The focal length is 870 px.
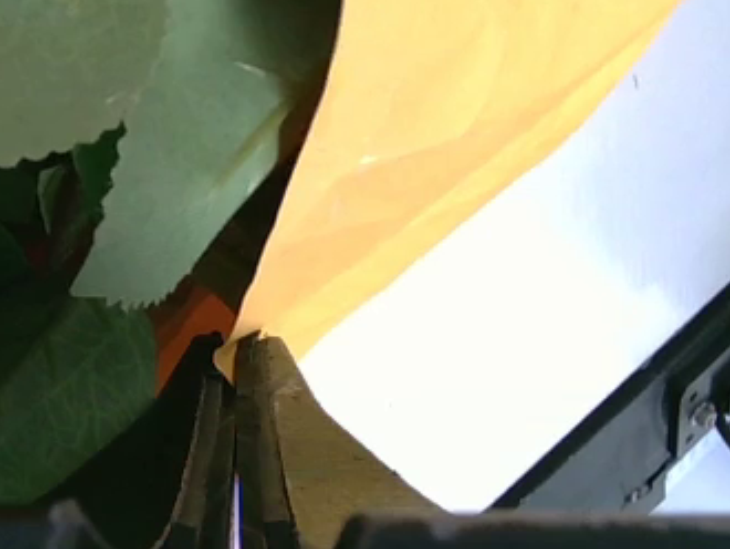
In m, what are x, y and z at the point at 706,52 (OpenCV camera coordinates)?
(0.117, -0.077, 0.316)

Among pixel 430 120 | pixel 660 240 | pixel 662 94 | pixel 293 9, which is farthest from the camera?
pixel 660 240

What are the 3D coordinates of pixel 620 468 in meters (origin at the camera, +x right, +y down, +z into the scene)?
(0.127, 0.097, 0.459)

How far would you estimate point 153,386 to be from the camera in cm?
11.4

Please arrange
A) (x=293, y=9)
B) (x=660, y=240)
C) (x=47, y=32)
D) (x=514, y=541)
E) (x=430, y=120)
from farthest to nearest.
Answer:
(x=660, y=240)
(x=430, y=120)
(x=293, y=9)
(x=47, y=32)
(x=514, y=541)

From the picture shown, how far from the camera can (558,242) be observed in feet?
1.031

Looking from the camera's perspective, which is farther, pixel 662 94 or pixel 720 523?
pixel 662 94

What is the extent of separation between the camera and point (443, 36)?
11.1 centimetres

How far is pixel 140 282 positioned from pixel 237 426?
2.0 cm

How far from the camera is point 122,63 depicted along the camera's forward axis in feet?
0.273

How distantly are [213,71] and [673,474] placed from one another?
0.488 metres

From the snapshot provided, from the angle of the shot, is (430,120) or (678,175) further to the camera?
(678,175)

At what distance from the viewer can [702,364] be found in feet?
1.469

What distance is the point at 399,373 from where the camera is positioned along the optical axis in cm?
29.0

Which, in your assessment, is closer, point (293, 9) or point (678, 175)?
point (293, 9)

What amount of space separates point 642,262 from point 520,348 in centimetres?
6.9

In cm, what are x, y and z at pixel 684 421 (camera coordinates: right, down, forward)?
(16.3, 7.5, 47.4)

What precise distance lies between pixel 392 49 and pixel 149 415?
0.053 meters

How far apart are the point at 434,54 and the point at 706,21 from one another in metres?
0.227

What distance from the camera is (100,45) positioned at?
0.082 meters

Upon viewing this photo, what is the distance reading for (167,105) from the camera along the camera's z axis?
0.303 ft

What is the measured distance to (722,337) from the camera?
45.0 centimetres
